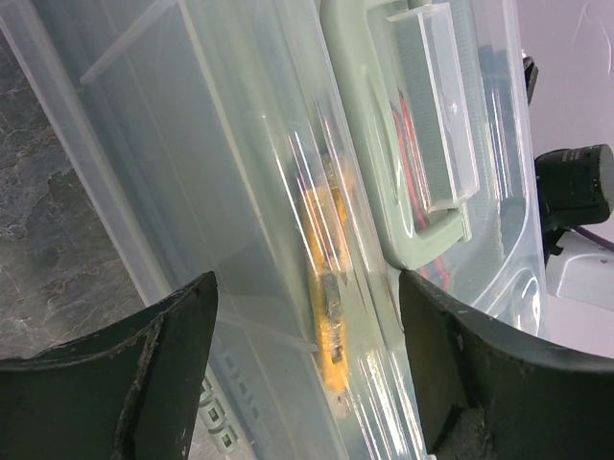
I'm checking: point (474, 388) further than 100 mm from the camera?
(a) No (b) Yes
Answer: a
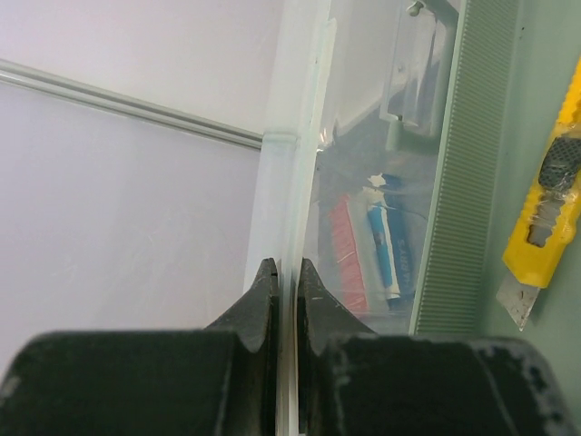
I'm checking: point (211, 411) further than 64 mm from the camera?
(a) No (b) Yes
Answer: a
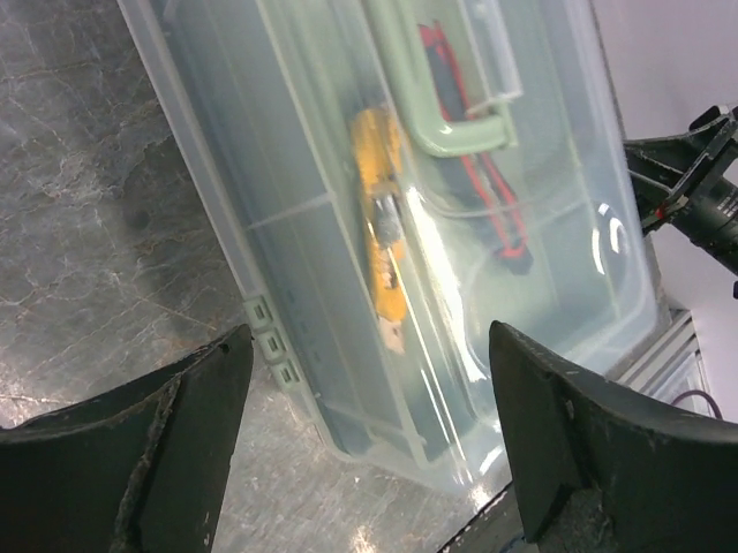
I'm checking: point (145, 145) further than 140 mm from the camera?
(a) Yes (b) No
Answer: a
